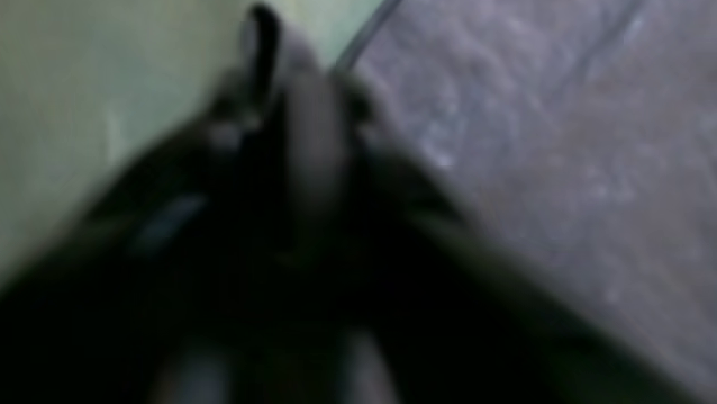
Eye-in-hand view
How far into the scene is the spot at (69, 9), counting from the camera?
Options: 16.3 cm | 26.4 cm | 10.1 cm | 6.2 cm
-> 16.3 cm
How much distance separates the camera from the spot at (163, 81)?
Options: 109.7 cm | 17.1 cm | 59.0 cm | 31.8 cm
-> 17.1 cm
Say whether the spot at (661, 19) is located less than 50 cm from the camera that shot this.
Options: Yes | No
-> Yes
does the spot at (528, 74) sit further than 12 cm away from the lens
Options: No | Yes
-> Yes
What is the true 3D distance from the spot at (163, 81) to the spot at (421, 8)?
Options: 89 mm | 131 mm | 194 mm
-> 89 mm
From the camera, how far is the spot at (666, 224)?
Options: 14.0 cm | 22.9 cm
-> 22.9 cm
